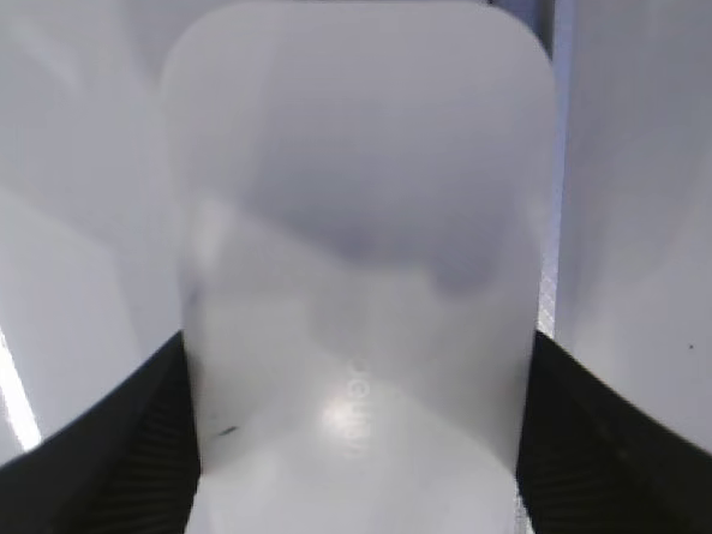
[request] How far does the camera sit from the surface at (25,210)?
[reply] 14.4 centimeters
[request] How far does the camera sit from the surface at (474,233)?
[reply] 9.5 centimeters
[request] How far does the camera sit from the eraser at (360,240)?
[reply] 9.5 centimeters
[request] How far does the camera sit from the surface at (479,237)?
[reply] 9.5 centimeters
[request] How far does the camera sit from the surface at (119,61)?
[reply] 13.0 centimeters
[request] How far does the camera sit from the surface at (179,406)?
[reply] 9.8 centimeters
